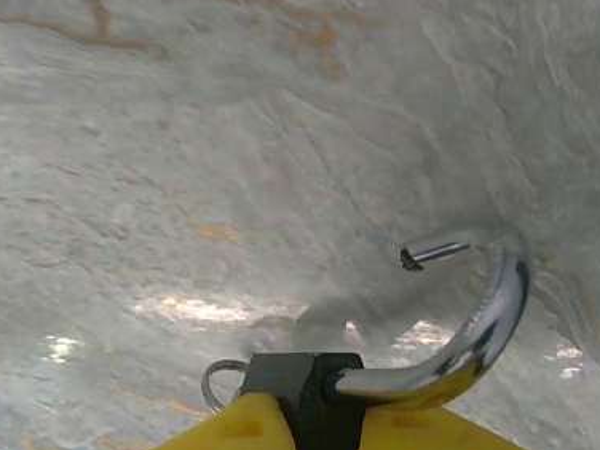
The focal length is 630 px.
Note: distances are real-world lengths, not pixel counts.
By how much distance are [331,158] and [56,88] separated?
6.8 cm

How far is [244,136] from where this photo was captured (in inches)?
5.19

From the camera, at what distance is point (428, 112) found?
0.118 m

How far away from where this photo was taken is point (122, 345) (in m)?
0.156

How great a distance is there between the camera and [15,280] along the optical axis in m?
0.163

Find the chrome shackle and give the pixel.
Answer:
(493, 303)

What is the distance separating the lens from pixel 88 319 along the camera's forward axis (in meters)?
0.158

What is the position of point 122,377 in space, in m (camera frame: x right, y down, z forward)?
(-0.044, 0.038, 0.158)

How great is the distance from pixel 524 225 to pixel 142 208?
0.083 m

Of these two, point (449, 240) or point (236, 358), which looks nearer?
point (449, 240)

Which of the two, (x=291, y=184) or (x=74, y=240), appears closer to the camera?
(x=291, y=184)

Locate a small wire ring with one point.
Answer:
(222,378)

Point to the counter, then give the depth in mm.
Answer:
(123,48), 136 mm

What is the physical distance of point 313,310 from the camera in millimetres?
136

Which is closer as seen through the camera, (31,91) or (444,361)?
(444,361)

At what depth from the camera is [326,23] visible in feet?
0.394

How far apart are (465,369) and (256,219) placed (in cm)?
7.0

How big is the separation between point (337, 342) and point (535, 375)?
1.61 inches

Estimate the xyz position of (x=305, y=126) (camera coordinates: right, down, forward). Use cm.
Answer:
(0.1, -2.0, 12.7)

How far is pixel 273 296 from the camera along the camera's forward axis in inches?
5.46
